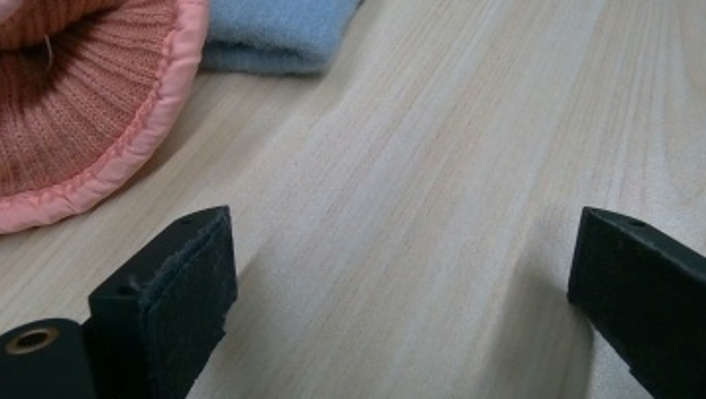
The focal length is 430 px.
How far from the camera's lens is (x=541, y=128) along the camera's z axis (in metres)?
0.125

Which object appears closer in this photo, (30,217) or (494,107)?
(30,217)

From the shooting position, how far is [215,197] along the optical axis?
0.116 m

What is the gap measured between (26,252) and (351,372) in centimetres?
8.7

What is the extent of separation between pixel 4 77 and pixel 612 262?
0.133 metres

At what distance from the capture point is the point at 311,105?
0.429 ft

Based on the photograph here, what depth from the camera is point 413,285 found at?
0.104m

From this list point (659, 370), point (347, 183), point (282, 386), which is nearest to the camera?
point (659, 370)

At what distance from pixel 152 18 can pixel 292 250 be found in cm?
6.4

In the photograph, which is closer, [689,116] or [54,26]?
[54,26]

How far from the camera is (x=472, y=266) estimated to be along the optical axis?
0.347 feet

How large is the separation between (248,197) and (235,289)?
1.05 inches

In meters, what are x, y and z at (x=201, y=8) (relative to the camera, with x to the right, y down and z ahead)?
(-0.035, -0.044, 0.099)

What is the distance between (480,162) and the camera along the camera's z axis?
4.73 inches

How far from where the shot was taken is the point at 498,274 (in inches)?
4.12

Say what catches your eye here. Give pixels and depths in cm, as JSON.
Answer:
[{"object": "blue cuff", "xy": [282, 18], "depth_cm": 12.2}]

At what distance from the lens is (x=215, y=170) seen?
0.394ft

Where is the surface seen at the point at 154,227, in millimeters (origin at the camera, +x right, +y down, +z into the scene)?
(-52, 7, 112)
